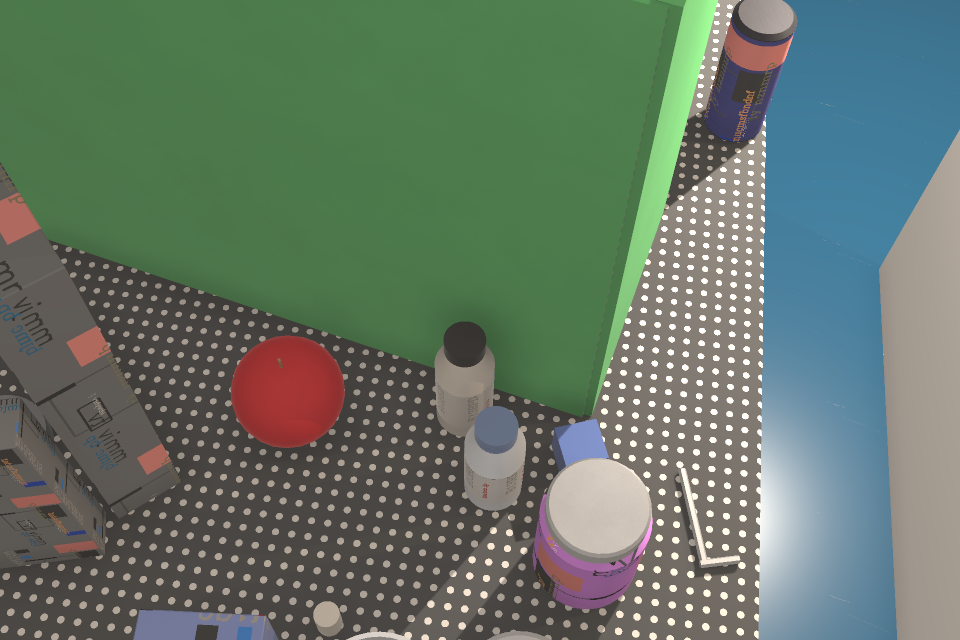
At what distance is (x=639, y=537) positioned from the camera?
71.3 centimetres

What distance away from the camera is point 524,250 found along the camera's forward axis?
28.11 inches

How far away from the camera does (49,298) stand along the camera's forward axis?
605 mm

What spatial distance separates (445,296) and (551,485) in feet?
0.518

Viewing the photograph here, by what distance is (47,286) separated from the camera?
597mm

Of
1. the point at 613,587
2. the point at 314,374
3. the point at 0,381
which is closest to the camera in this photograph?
the point at 613,587

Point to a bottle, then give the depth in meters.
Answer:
[494, 459], 0.768 meters

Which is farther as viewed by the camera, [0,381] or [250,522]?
[0,381]

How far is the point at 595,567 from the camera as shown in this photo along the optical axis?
72.1cm

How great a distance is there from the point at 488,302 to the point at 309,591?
244 millimetres

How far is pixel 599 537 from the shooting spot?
0.712m

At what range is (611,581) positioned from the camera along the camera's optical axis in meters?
0.744

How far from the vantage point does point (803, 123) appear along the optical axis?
184.3cm

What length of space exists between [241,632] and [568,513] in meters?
0.223

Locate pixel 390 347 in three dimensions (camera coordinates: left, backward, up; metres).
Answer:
(0.071, -0.894, -0.022)

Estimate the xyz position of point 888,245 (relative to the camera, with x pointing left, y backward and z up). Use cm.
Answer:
(-62.7, -171.9, 11.4)

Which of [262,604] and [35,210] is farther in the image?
[35,210]

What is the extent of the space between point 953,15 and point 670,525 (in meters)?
1.504
